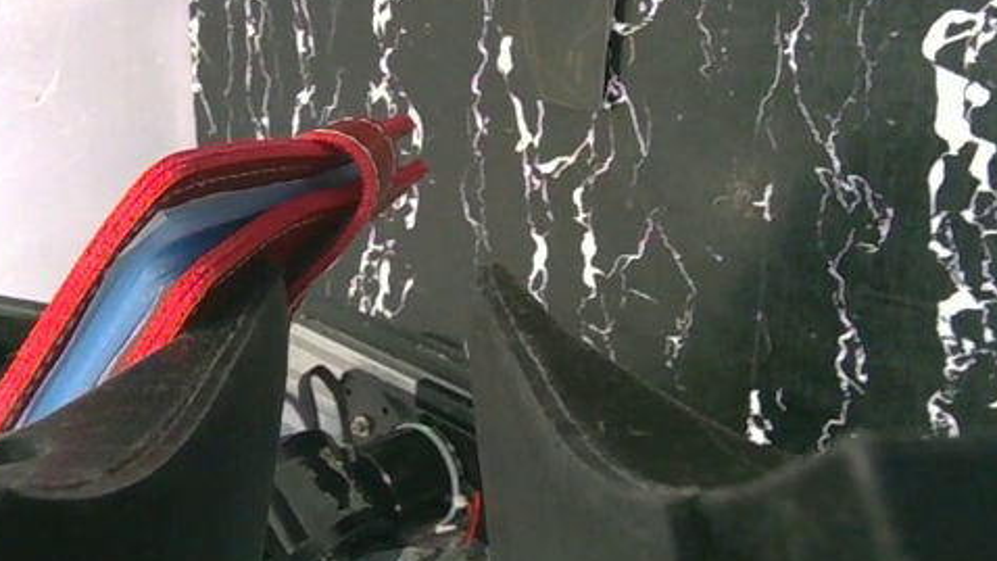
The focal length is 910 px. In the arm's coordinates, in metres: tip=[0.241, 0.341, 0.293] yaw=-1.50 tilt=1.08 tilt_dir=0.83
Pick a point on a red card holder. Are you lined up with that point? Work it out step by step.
Red card holder: at (303, 232)
Spot straight below the gripper: (376, 279)
Offset right in the picture ≈ 0.002 m
Offset up in the picture ≈ 0.011 m
Picture right, in the arm's axes = (cos(yaw), sin(yaw)) = (cos(-1.50), sin(-1.50)) = (0.071, -0.997)
Picture up, in the arm's axes = (-sin(yaw), cos(yaw)) = (0.997, 0.071)
Move = offset right * picture right + offset up * picture up = 0.002 * (0.071, -0.997) + 0.011 * (0.997, 0.071) = (0.011, -0.001) m
Target = tip + move = (0.241, 0.341) + (0.011, -0.001) = (0.252, 0.340) m
Distance to move = sqrt(0.011^2 + (-0.001)^2) = 0.011 m
Lined up (within 0.02 m)? 0.011 < 0.02, so yes
